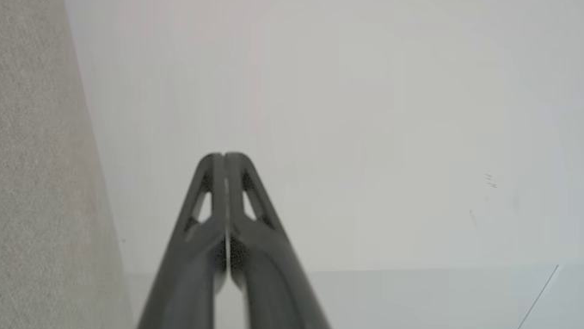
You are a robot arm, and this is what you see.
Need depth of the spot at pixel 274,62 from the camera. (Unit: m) About 0.583 m
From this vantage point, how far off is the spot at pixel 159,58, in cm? About 57.4 cm
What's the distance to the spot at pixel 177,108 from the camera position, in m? About 0.619 m
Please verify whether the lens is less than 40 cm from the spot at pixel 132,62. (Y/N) N
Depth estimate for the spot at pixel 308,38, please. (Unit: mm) About 565 mm
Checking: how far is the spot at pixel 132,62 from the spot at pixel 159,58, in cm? About 4.1 cm
